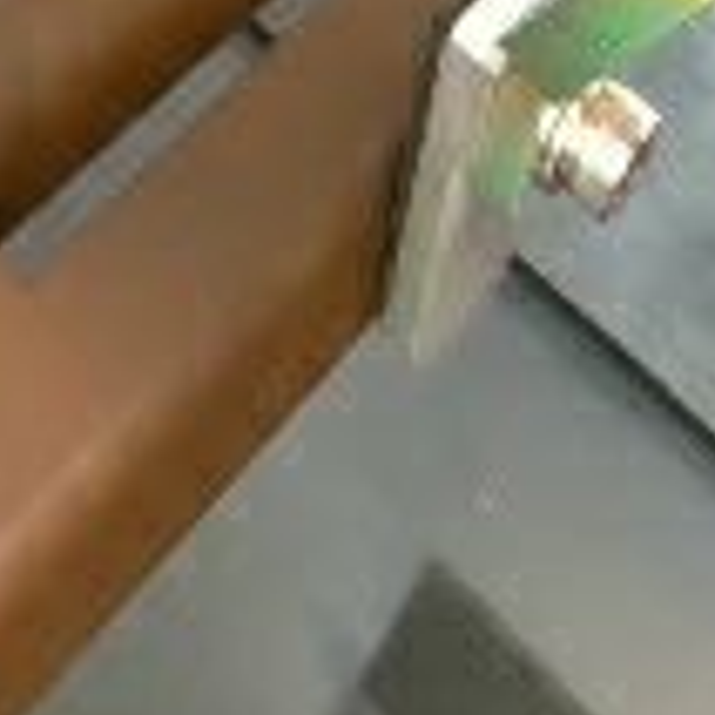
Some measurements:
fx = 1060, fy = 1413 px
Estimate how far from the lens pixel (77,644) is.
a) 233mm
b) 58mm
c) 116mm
c) 116mm
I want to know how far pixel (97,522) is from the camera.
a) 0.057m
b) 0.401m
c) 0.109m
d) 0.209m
c) 0.109m
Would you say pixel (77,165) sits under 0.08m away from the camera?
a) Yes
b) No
b) No
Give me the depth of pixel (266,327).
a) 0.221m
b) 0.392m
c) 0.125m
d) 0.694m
c) 0.125m
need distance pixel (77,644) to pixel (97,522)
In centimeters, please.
1.4cm.
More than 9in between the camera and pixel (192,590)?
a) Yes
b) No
a) Yes
